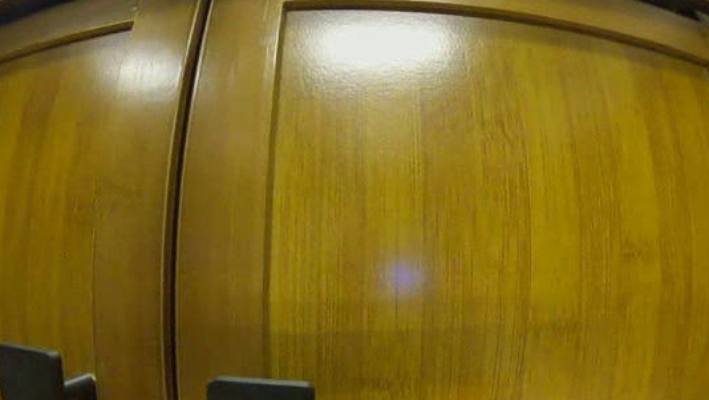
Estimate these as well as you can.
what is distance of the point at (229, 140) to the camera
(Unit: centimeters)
14.8 cm
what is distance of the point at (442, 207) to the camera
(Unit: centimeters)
14.4 cm
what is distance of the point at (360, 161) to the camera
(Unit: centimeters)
14.8 cm
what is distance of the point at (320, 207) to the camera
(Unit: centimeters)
14.4 cm
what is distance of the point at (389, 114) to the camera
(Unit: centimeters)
15.2 cm
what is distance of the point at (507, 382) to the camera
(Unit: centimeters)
13.0 cm
